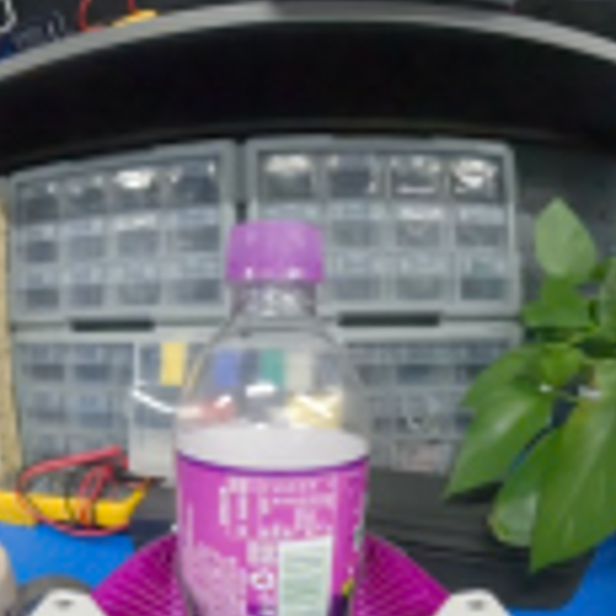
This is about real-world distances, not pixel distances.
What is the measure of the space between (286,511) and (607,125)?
62.6 cm

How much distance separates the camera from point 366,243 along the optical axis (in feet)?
1.470

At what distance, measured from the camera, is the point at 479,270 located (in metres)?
0.447

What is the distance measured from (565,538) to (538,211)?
52.8 cm

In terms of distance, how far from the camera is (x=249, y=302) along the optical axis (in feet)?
0.397

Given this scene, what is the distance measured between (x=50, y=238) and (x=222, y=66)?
0.258 m

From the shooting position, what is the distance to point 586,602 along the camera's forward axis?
248 mm

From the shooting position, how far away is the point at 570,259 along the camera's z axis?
304 millimetres

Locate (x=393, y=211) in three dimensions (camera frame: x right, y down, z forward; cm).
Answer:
(8.4, -9.4, 44.7)

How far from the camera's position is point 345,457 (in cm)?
10.8

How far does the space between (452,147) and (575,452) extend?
32.7cm

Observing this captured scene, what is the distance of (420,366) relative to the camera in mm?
448

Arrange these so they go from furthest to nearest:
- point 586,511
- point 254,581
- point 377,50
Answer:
point 377,50
point 586,511
point 254,581

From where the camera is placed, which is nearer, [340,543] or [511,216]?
[340,543]

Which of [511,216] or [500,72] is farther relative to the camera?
[511,216]

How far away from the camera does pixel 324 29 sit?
12.95 inches

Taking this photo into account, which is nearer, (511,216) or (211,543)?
(211,543)

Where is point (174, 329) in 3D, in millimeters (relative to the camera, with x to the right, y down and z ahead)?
(-133, 20, 456)

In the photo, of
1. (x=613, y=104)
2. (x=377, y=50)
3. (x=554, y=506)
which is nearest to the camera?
(x=554, y=506)

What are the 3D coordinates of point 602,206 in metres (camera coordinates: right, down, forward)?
(0.460, -0.164, 0.609)

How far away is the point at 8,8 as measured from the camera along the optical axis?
0.400 metres

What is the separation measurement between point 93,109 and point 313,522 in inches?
20.39

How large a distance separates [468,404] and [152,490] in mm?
280
